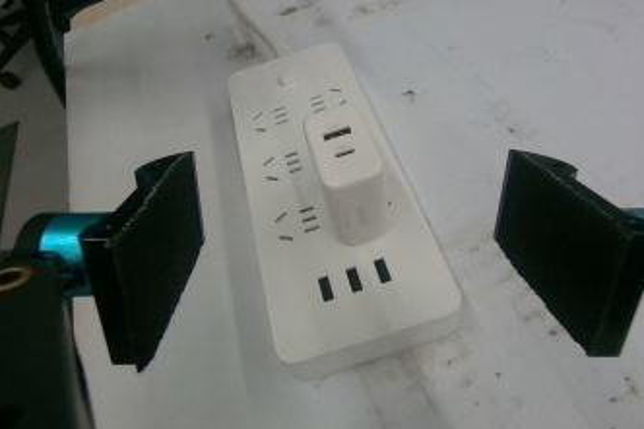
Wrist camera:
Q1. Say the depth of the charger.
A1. Approx. 17.6 cm.

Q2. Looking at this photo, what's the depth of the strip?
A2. Approx. 18.9 cm.

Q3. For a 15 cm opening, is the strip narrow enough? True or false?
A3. True.

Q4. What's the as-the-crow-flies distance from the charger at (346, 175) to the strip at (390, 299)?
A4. Approx. 6.0 cm.

